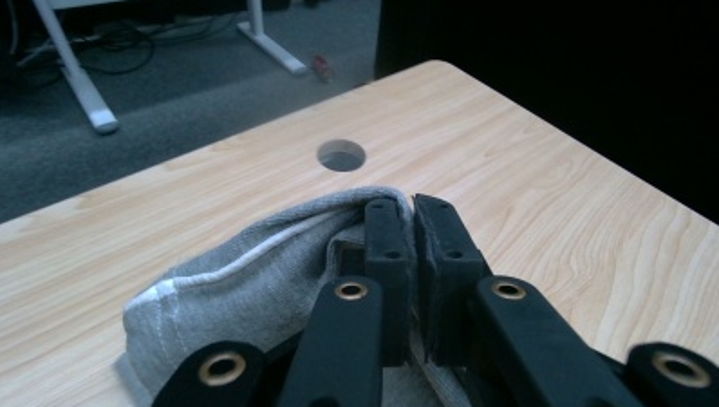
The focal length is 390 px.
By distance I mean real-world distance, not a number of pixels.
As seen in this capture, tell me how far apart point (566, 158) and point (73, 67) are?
1.669 metres

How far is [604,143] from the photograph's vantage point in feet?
2.660

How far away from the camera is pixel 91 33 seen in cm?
171.3

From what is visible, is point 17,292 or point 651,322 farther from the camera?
point 651,322

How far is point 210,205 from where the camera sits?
342 mm

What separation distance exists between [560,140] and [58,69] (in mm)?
1799

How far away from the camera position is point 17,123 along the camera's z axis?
1.298 meters

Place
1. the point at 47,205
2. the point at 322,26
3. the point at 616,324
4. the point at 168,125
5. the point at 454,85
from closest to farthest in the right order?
the point at 616,324 → the point at 454,85 → the point at 47,205 → the point at 168,125 → the point at 322,26

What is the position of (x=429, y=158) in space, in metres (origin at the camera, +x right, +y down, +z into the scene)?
(0.073, -0.048, 0.413)

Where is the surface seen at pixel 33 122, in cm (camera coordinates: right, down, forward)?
(-108.2, -27.0, 131.4)

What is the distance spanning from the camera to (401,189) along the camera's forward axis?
377 millimetres

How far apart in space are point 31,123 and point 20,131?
40mm

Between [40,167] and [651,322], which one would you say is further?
[40,167]

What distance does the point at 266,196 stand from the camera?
0.355 meters

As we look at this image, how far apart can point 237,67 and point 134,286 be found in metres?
1.545

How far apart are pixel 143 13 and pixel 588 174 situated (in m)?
2.039

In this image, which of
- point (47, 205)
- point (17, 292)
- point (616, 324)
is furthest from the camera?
point (47, 205)

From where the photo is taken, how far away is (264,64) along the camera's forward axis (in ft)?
5.543

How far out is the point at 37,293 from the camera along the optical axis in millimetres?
275

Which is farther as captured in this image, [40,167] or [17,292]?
[40,167]

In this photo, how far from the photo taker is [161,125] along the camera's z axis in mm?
1362

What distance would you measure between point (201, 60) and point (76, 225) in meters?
1.543

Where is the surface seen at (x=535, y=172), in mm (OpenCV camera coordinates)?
(188, -33, 414)
